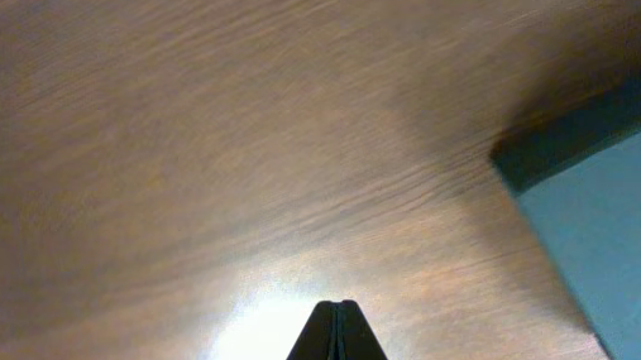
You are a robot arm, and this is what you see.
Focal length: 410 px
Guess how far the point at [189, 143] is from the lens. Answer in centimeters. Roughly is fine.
35
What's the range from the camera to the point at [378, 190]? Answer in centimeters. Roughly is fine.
33
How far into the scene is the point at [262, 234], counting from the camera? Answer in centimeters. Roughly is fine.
36
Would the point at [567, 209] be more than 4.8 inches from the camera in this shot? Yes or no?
yes
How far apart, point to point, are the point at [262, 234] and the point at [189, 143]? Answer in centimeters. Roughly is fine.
10
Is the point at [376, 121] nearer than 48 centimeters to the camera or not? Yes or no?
yes
